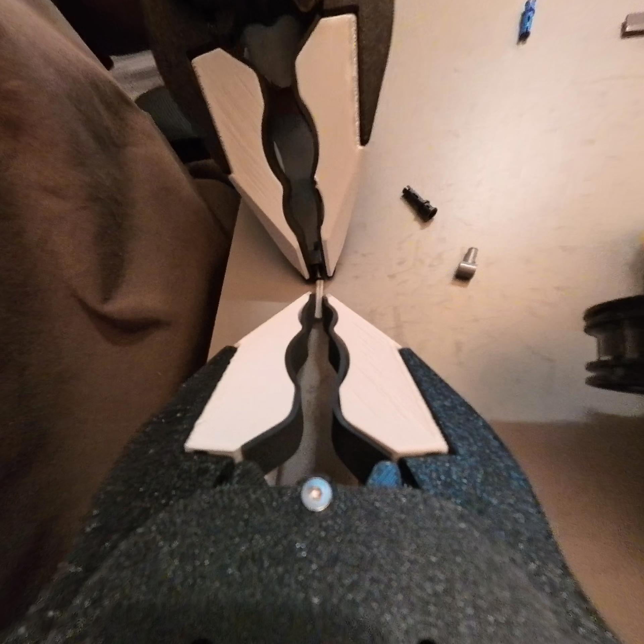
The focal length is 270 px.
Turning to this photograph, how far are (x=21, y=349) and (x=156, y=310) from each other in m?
0.058

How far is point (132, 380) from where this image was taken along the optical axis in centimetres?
15.8

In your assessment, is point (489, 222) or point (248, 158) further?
point (489, 222)

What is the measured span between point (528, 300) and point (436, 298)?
4.1 centimetres

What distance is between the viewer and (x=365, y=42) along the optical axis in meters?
0.102

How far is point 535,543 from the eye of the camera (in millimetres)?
49

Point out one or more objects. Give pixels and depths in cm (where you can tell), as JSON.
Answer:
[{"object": "blue pin", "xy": [528, 20], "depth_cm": 15.9}, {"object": "black pin", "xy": [315, 259], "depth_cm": 15.8}, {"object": "rod", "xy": [319, 301]}]

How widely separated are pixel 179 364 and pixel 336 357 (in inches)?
4.35

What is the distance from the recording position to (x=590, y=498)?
108mm

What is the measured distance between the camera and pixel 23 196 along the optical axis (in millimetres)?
126

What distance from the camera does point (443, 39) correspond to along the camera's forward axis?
0.579 ft

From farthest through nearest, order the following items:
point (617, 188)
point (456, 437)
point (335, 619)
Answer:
point (617, 188) > point (456, 437) > point (335, 619)

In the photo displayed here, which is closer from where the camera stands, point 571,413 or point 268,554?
point 268,554

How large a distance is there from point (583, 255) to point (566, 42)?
13.2cm

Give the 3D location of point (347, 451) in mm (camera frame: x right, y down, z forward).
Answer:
(7, 36, 75)

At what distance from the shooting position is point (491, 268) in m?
0.138

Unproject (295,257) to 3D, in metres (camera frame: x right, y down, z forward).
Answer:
(-0.014, -0.035, 0.148)

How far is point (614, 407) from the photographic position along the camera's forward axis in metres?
0.113
